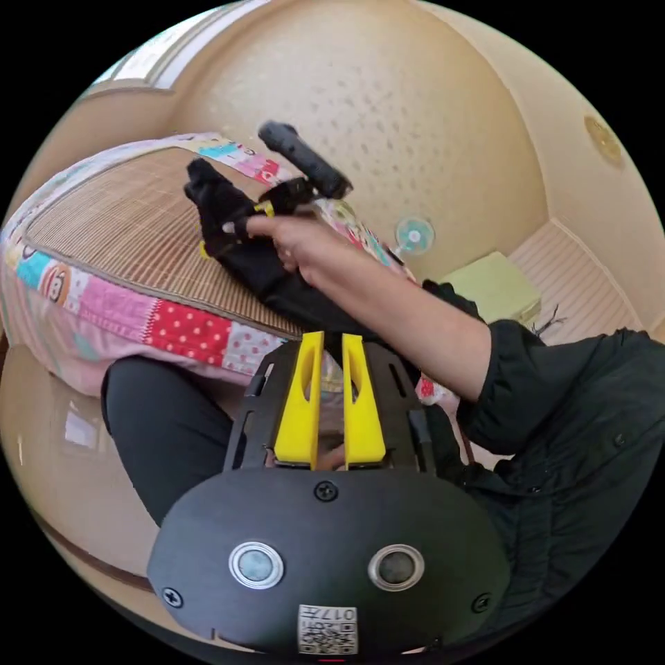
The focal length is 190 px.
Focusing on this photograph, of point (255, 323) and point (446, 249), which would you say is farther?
point (446, 249)

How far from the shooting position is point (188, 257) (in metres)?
0.261

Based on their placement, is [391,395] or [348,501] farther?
[391,395]

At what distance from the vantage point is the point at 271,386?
84mm

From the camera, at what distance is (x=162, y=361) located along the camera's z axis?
199 millimetres

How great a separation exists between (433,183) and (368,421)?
221.6cm

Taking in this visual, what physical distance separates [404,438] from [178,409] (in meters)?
0.237

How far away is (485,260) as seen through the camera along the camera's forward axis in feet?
6.896

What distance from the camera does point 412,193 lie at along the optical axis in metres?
1.467

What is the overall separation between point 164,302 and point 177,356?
76 millimetres

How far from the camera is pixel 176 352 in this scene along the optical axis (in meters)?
0.205

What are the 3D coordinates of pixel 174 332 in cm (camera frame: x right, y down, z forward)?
(-20.9, -1.0, 20.5)

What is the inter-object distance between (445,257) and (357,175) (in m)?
1.486

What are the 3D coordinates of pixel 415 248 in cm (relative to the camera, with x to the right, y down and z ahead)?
(72.4, -82.7, 157.9)

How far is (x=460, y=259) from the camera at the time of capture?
7.129 ft

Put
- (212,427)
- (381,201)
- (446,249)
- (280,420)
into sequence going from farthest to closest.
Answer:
(446,249) → (381,201) → (212,427) → (280,420)

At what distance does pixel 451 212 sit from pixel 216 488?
249.5 cm

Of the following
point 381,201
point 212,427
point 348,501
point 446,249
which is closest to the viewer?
point 348,501

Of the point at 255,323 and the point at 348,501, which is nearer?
the point at 348,501

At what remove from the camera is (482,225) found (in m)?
1.776

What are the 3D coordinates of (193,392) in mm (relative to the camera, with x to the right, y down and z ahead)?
(-182, 67, 209)

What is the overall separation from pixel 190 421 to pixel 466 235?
2803 millimetres

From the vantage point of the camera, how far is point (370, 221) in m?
1.657
